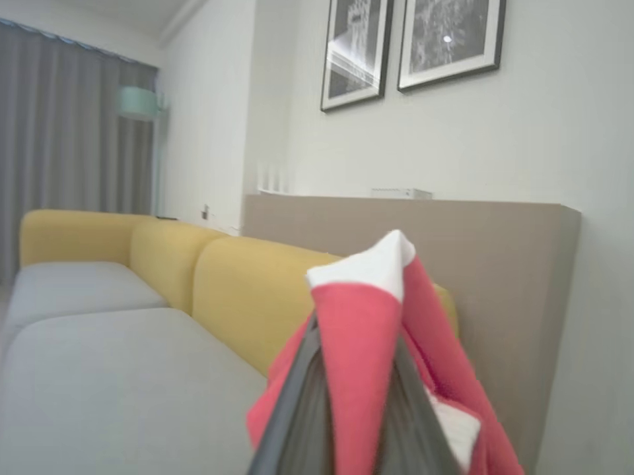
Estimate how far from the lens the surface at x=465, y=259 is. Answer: 0.846 m
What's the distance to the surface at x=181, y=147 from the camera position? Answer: 2.651 m
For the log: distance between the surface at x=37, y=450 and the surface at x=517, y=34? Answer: 1.616 m
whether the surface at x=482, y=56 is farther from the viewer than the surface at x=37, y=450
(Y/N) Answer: Y
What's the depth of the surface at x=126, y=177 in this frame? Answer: 3.192 m
